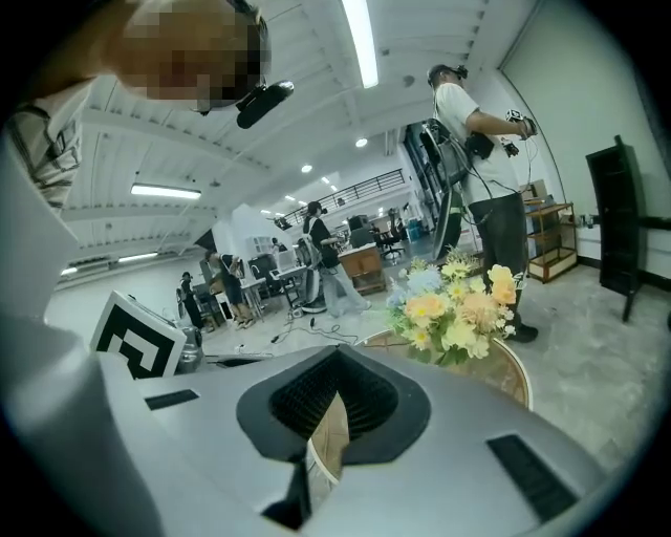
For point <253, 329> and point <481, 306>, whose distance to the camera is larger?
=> point <253, 329>
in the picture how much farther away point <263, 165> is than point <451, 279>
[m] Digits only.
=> 2.32
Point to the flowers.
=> <455, 310>
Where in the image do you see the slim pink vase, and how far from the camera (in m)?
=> Slim pink vase not visible
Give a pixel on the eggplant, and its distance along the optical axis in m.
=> Not in view
